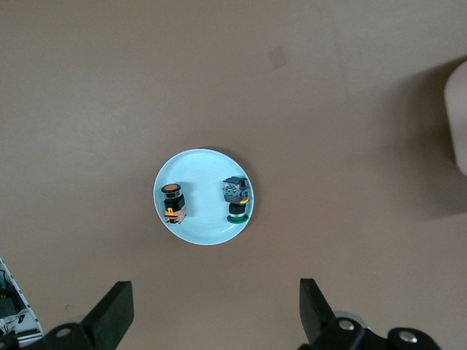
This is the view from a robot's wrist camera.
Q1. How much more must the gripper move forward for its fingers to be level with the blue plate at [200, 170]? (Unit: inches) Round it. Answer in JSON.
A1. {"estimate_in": 14}

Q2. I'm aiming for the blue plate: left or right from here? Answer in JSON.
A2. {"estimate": "left"}

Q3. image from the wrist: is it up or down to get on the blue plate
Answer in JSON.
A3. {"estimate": "up"}

